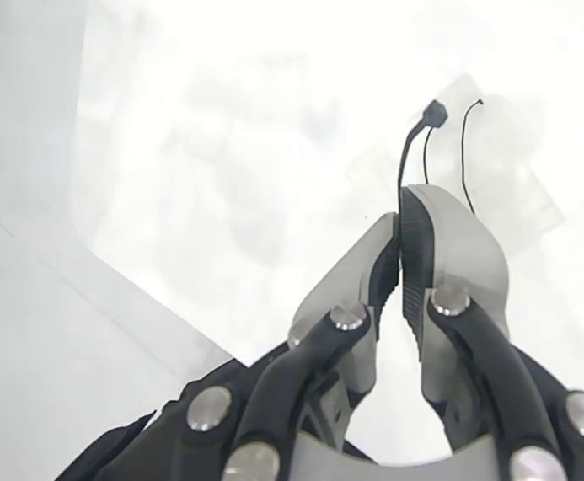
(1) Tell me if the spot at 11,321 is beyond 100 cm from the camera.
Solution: yep
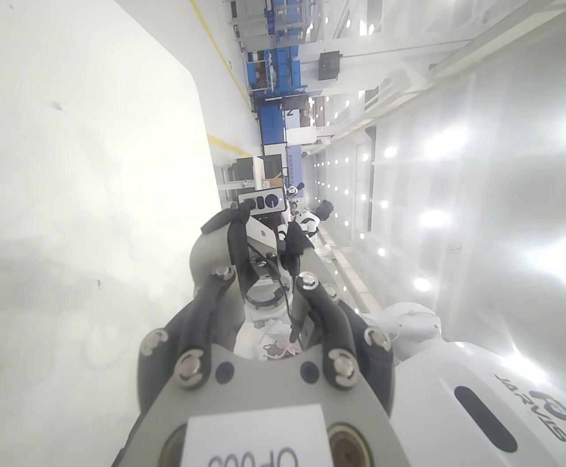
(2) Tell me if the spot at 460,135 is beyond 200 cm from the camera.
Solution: yep
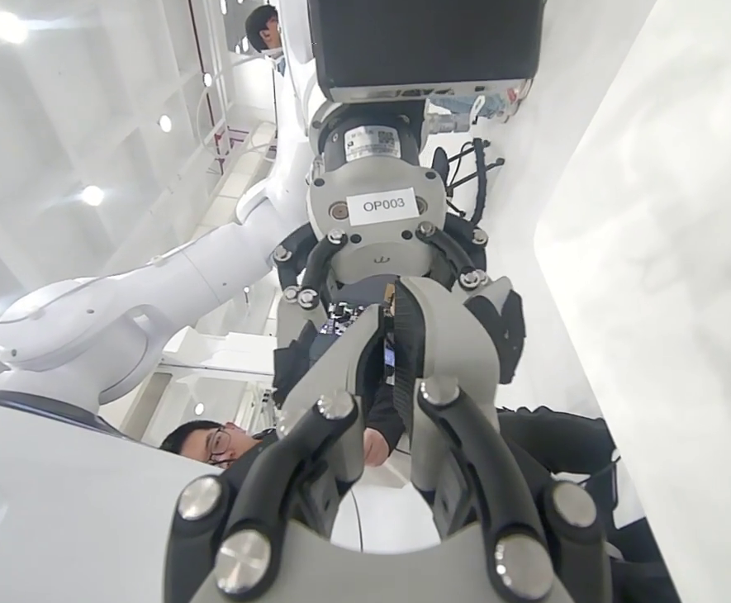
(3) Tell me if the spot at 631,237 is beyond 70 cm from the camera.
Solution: nope
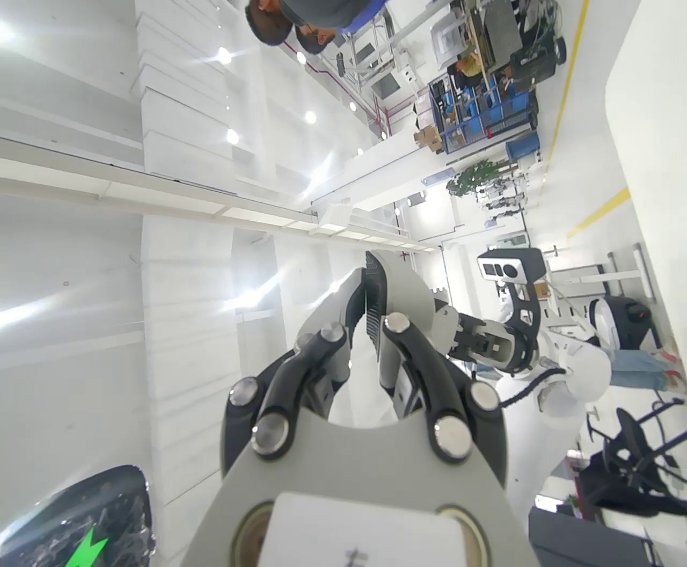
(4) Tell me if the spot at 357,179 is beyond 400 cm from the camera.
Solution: yep
